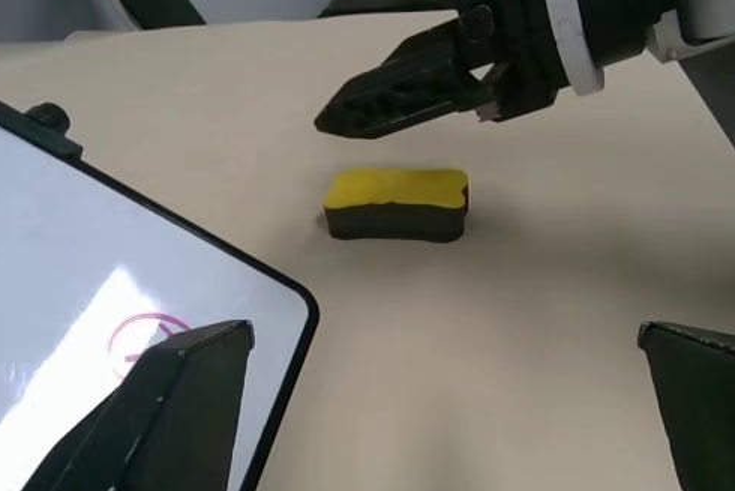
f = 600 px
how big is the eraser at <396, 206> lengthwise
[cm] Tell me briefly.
Somewhere around 7.3 cm.
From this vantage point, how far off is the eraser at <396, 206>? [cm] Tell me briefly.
Close to 29.1 cm.
